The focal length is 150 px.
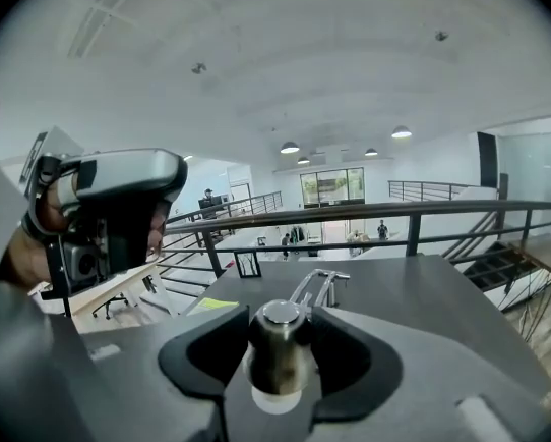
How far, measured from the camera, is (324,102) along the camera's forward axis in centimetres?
340.4

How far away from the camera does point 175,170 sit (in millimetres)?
86

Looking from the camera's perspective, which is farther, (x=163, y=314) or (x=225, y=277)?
(x=163, y=314)

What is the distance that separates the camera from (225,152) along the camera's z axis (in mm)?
3519

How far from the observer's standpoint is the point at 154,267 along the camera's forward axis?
3.448 feet

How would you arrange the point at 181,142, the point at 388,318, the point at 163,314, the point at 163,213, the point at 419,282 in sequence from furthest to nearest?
the point at 181,142 → the point at 163,314 → the point at 419,282 → the point at 388,318 → the point at 163,213

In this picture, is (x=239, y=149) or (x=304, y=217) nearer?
(x=304, y=217)

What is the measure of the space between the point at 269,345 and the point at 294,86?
4163 mm

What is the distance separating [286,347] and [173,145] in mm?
3135

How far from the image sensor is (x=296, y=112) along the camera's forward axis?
3.78 m

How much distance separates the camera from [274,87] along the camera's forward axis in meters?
2.79

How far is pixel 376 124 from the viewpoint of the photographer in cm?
423.2

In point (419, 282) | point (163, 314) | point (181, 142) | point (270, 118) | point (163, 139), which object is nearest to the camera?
point (419, 282)

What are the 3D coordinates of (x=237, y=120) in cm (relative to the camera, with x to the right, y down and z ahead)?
(-102.0, -265.8, 362.7)

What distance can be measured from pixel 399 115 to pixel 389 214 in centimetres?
554.0

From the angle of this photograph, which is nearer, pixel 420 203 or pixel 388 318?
pixel 388 318

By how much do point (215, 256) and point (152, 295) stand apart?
148.7cm

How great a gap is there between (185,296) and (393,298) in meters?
1.78

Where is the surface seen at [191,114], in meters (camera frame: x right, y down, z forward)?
(-1.594, -2.022, 2.397)

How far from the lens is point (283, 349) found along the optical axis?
0.08 metres

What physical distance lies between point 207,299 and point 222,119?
3856 mm

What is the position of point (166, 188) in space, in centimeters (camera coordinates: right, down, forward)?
(-7.1, -2.1, 8.8)

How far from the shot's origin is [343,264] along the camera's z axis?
2.297 feet
